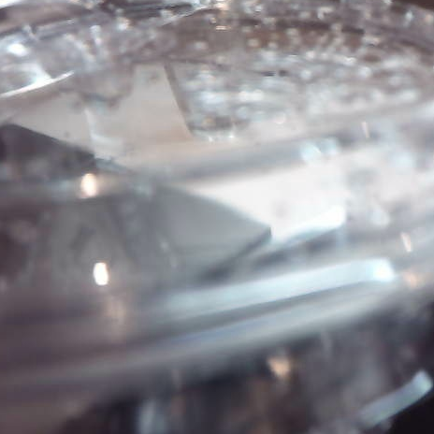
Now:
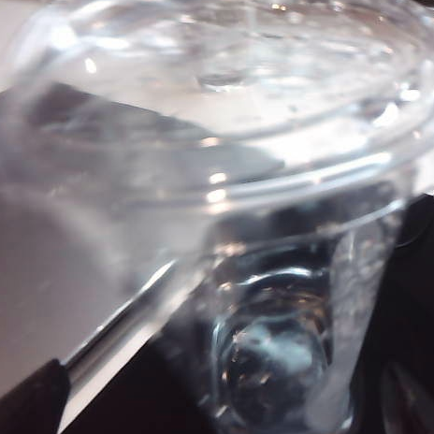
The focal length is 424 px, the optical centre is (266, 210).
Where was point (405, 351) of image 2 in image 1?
out of view
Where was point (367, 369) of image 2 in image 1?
out of view
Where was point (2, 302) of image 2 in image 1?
out of view
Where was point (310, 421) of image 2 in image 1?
out of view
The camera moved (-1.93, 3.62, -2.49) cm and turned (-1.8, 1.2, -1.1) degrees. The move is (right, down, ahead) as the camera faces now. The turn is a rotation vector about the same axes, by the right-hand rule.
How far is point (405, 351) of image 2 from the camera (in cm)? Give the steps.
In image 1: out of view, so can't triangulate
Depth ≈ 18.8 cm
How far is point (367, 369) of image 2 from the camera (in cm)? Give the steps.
In image 1: out of view, so can't triangulate
Depth ≈ 18.2 cm
